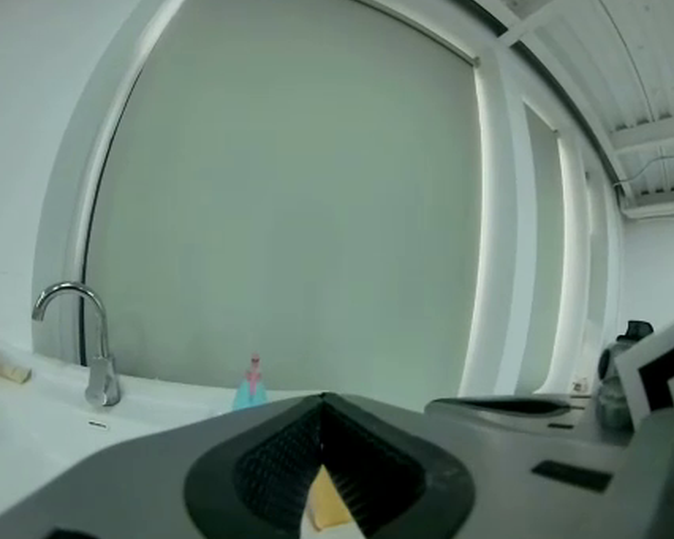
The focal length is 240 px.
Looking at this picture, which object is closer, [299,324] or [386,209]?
[299,324]

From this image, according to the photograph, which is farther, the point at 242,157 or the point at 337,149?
the point at 337,149

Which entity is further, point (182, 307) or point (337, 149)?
point (337, 149)

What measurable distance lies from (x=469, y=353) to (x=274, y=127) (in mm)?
1208

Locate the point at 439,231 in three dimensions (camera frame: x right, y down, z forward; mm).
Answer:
(411, -155, 924)

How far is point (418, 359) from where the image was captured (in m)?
0.896

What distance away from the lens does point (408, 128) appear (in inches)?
34.57

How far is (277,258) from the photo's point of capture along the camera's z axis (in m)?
0.702

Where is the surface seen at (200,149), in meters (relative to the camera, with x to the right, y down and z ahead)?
(-0.406, -0.368, 0.615)

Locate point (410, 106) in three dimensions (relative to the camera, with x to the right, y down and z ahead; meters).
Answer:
(0.314, -0.686, 0.884)

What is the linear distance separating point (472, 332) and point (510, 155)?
0.838 meters

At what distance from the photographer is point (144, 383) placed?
15.71 inches

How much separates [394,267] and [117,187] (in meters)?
0.939

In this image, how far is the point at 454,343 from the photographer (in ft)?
3.177

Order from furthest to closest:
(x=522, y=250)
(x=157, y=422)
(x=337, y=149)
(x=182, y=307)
(x=522, y=250) → (x=337, y=149) → (x=182, y=307) → (x=157, y=422)

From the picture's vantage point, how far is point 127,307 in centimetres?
54.6

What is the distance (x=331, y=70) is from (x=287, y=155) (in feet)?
1.387

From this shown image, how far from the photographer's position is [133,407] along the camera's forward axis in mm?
348

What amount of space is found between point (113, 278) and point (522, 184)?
62.88 inches

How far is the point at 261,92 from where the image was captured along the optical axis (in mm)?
675

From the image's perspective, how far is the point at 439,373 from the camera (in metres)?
0.941

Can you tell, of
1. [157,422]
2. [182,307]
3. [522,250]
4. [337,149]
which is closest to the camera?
[157,422]

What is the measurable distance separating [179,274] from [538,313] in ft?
5.788
